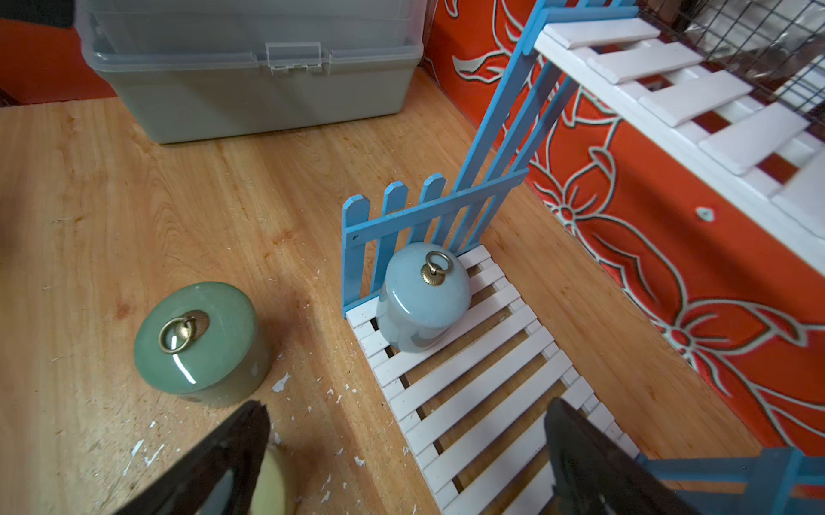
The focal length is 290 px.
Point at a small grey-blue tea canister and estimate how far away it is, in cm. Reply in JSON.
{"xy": [423, 299], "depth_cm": 24.7}
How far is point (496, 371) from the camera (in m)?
0.33
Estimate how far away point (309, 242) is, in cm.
38.0
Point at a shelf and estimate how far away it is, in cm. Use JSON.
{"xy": [469, 392], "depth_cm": 30.7}
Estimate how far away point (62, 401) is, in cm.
24.8
